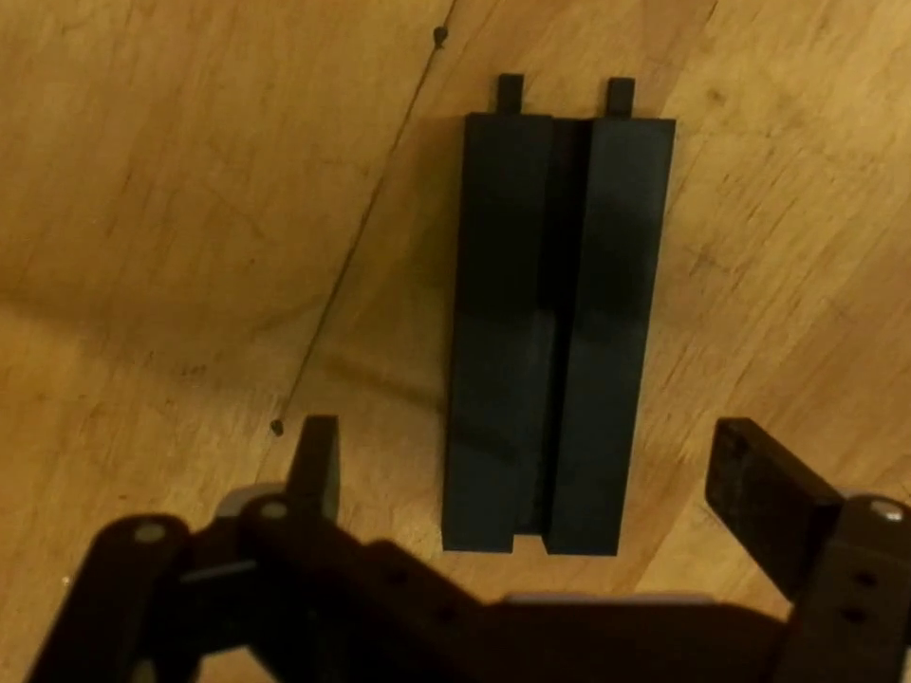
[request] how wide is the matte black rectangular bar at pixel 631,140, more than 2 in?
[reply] no
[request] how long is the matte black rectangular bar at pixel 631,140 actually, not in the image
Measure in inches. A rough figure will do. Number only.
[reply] 6
